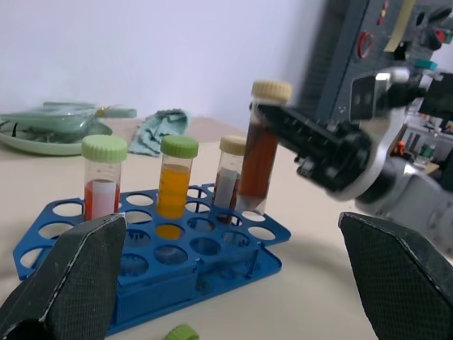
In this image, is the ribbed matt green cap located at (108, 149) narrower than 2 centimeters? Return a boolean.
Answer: false
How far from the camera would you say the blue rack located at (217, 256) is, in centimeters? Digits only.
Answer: 26.8
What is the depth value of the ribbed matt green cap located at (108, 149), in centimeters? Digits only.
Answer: 23.6
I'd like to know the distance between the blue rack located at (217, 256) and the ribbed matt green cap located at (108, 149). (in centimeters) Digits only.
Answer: 12.2
